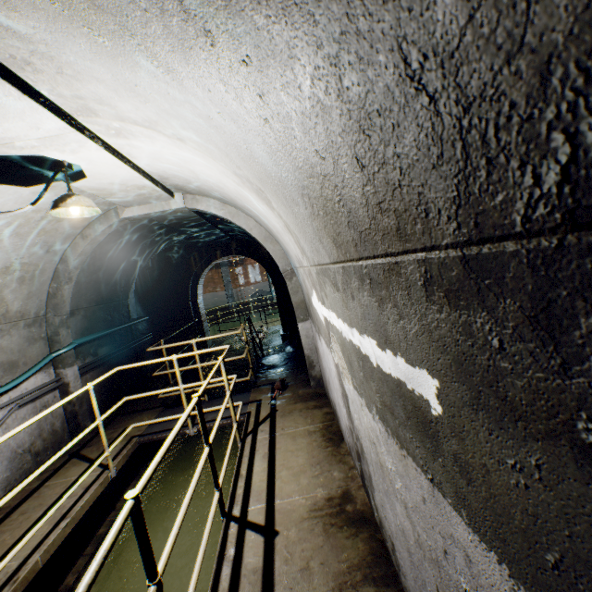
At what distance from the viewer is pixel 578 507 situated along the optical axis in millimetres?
528

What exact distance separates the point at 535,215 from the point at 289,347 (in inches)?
436

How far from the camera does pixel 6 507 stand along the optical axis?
369 centimetres

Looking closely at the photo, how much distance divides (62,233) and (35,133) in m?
2.70

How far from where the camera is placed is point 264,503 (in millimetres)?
2969

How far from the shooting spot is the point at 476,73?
38 cm

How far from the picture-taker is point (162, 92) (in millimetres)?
1749

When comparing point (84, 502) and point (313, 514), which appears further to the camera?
point (84, 502)

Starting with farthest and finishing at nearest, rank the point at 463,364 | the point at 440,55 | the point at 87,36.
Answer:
the point at 87,36 → the point at 463,364 → the point at 440,55

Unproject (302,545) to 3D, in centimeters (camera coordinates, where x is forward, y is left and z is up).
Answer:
(245, -5, -206)

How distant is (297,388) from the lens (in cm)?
564

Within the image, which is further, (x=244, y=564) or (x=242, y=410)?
(x=242, y=410)

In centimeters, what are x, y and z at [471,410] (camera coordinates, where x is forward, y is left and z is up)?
(76, -45, -29)

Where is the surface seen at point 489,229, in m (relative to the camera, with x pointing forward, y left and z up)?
(0.49, -0.32, 0.11)

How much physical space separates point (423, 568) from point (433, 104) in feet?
6.57

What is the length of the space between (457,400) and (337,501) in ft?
8.57

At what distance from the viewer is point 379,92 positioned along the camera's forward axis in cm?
56

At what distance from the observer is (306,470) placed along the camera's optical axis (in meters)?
3.33

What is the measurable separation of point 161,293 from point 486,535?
1195cm

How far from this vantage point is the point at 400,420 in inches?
52.0

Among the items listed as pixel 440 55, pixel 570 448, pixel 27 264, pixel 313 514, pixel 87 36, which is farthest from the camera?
pixel 27 264

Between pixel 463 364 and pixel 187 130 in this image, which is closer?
pixel 463 364

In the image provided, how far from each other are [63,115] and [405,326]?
122 inches
